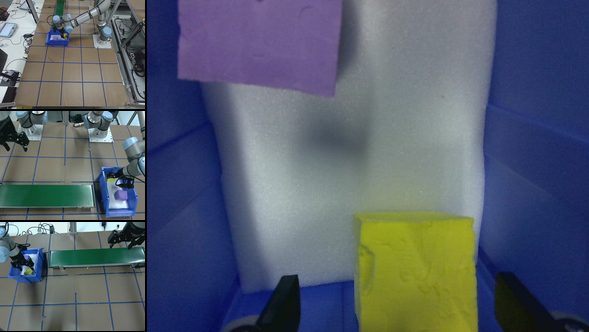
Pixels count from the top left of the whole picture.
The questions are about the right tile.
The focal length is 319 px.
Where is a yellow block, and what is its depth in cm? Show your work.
Pixel: (416, 272)
Endpoints: (357, 272), (475, 272)
Span in pixels = 475 − 357 = 118 px
Physical span ≈ 6.0 cm
Depth = focal length × physical span ÷ span in pixels = 319 × 6.0 ÷ 118 = 16.2 cm
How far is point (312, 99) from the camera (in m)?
0.19
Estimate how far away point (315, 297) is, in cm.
22.5
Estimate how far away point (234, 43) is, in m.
0.12
